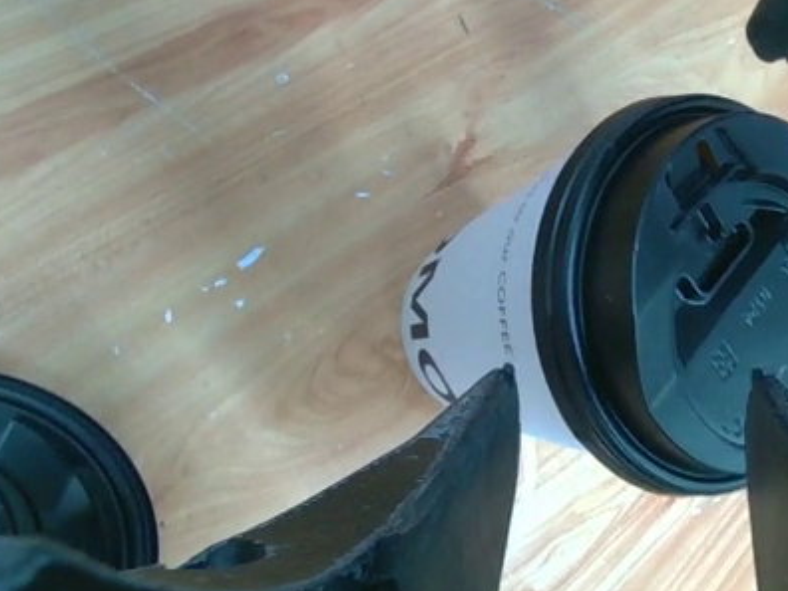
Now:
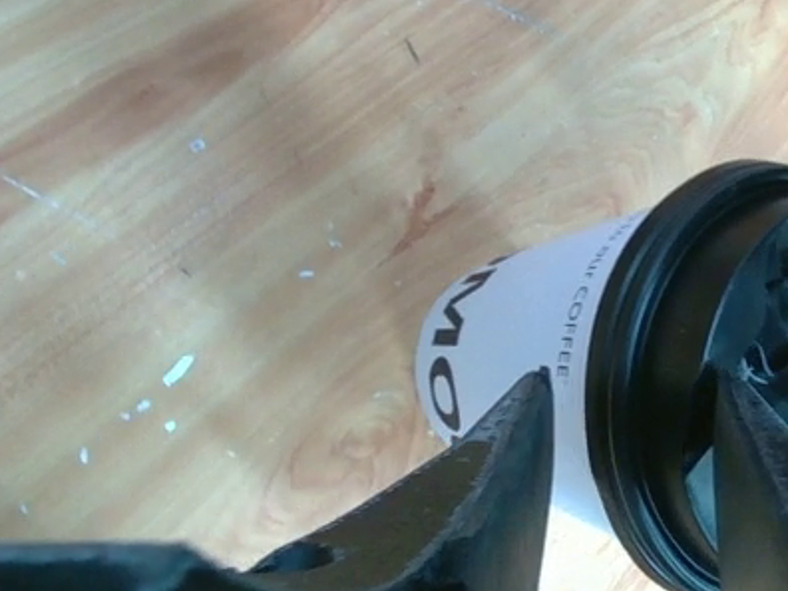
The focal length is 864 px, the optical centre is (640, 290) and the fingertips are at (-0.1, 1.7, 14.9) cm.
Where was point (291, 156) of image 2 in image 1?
[357, 96]
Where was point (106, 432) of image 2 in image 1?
[188, 299]
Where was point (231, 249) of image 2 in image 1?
[303, 165]
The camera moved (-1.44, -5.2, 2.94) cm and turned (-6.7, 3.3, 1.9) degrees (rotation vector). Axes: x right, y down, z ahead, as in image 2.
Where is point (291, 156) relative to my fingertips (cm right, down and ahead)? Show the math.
Match in image 1: (357, 96)
Lens distortion: small
With the camera's turn undone = (357, 96) rotated by (6.7, -3.3, -1.9) degrees = (282, -8)
Parallax in y = -8 - 156 = -164 px
Pixels from centre = -8 - 290 = -298 px
Depth = (focal length * move down - pixels from centre * move ahead) / parallax = (864 * (-5.2) - (-298) * 2.94) / (-164) = (-4492.8 - (-876.12)) / (-164) = -3616.68 / (-164) = 22.1 cm
Right of the camera = (x - centre x) * depth / focal length = (291 - 640) * 22.1 / 864 = -8.9 cm
Down from the camera = (y - centre y) * depth / focal length = (156 - 290) * 22.1 / 864 = -3.4 cm
From the fingertips = (right, down, depth) - fingertips = (-8.9, -3.4, 22.1) - (-0.1, 1.7, 14.9) = (-8.8, -5.1, 7.2) cm
Between the fingers? no
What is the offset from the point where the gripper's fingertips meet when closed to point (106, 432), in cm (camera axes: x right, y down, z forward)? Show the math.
Match in image 1: (188, 299)
Lens distortion: small
With the camera's turn undone = (188, 299) rotated by (6.7, -3.3, -1.9) degrees = (119, 213)
Parallax in y = 213 - 432 = -219 px
Pixels from centre = 213 - 290 = -77 px
Depth = (focal length * move down - pixels from centre * move ahead) / parallax = (864 * (-5.2) - (-77) * 2.94) / (-219) = (-4492.8 - (-226.38)) / (-219) = -4266.42 / (-219) = 19.5 cm
Right of the camera = (x - centre x) * depth / focal length = (106 - 640) * 19.5 / 864 = -12.1 cm
Down from the camera = (y - centre y) * depth / focal length = (432 - 290) * 19.5 / 864 = 3.2 cm
From the fingertips = (right, down, depth) - fingertips = (-12.1, 3.2, 19.5) - (-0.1, 1.7, 14.9) = (-12.0, 1.5, 4.6) cm
Between the fingers? no
